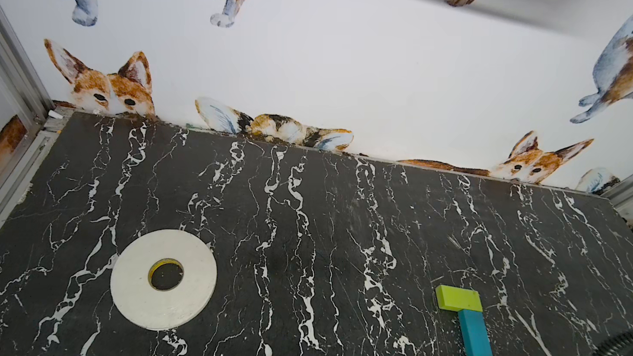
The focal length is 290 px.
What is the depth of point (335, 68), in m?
0.454
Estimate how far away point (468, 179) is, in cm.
58.2
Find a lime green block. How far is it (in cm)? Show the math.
Position in the image: (457, 298)
Edges: (437, 296), (480, 303)
Apparent size = √((480 − 437)² + (303 − 296)²) = 44 px
True size ≈ 6.5 cm
Distance = focal length × true size / apparent size = 290 × 6.5 / 44 = 42.8 cm
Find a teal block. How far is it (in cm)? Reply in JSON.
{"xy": [474, 331], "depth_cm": 39.0}
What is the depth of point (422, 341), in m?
0.389
